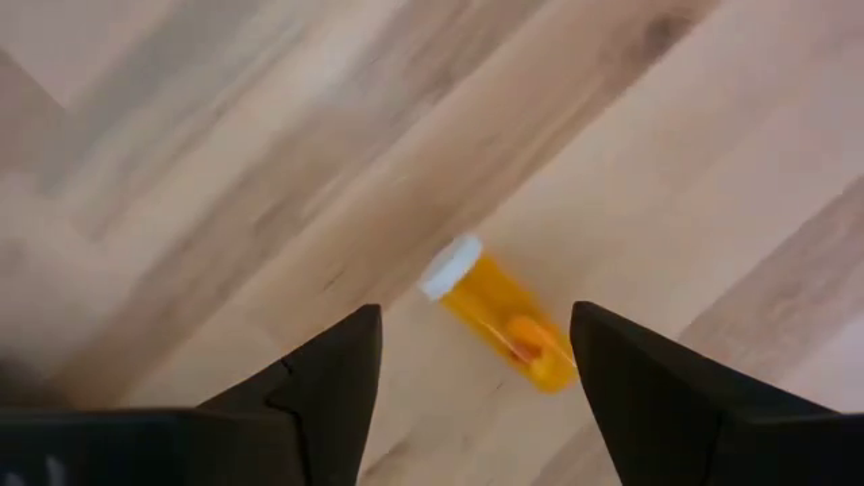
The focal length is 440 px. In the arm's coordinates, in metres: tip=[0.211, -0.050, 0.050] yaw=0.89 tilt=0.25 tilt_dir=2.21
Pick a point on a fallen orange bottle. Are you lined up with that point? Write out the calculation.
Fallen orange bottle: pixel (498, 313)
Where the gripper would land: (456, 286)
Offset right in the picture ≈ 0.015 m
Offset up in the picture ≈ -0.011 m
Picture right, in the arm's axes = (cos(yaw), sin(yaw)) = (cos(0.89), sin(0.89)) = (0.629, 0.777)
Picture up, in the arm's axes = (-sin(yaw), cos(yaw)) = (-0.777, 0.629)
Move = offset right × picture right + offset up × picture up = 0.015 × (0.629, 0.777) + (-0.011) × (-0.777, 0.629) = (0.018, 0.005) m
New position = tip + move = (0.211, -0.050) + (0.018, 0.005) = (0.229, -0.045) m
Length of the move = √(0.018² + 0.005²) = 0.019 m
Lined up (within 0.02 m)? 0.019 < 0.02, so yes
